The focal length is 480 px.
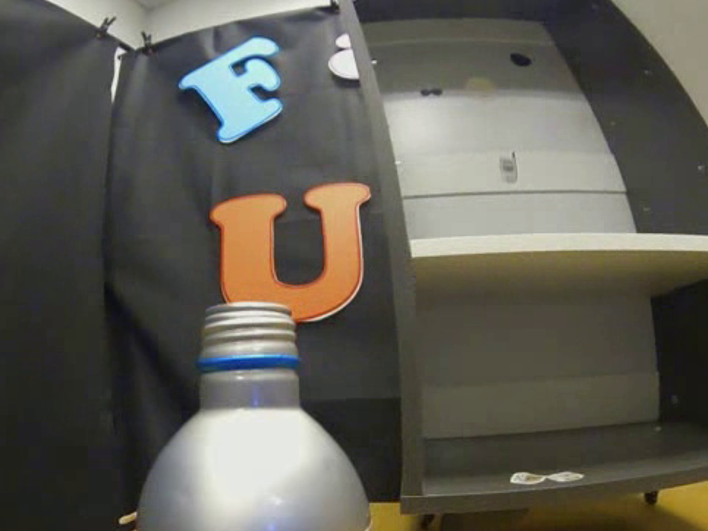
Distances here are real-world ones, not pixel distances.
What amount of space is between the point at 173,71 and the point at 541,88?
911mm

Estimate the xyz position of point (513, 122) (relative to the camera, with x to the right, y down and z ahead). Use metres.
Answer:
(0.254, -0.263, 0.682)

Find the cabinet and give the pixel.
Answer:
(554,261)

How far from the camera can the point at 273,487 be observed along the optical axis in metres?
0.09

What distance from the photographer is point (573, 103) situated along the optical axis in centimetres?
68.2

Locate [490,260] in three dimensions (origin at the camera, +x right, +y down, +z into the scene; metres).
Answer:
(0.104, -0.008, 0.351)

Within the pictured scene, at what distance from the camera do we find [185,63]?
1122 millimetres

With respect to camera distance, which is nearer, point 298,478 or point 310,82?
point 298,478

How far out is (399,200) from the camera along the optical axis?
354 millimetres

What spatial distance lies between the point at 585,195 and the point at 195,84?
93.9 centimetres

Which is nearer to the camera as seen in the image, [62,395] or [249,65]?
[62,395]

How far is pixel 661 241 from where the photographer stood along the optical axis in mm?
321

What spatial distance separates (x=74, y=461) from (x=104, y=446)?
0.239 ft

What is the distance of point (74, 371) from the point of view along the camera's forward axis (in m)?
0.74

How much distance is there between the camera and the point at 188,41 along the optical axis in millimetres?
1157

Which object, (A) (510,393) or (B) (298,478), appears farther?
(A) (510,393)

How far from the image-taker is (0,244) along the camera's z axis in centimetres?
69.0

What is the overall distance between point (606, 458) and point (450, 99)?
23.98 inches
